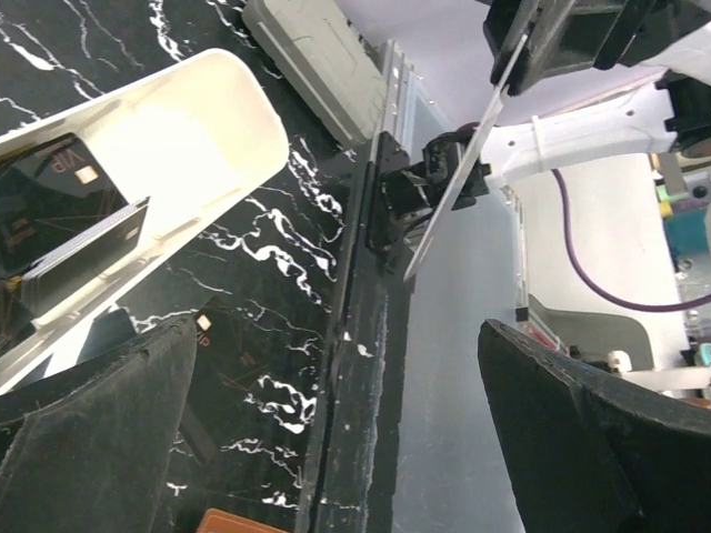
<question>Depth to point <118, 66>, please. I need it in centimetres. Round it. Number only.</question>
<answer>38</answer>
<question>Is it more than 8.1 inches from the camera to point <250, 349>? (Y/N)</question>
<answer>Y</answer>
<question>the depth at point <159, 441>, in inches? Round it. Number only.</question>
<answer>5</answer>
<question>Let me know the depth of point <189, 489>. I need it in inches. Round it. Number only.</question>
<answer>14</answer>
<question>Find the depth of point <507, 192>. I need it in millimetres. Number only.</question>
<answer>1111</answer>
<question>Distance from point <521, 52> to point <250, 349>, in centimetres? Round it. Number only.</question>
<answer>34</answer>
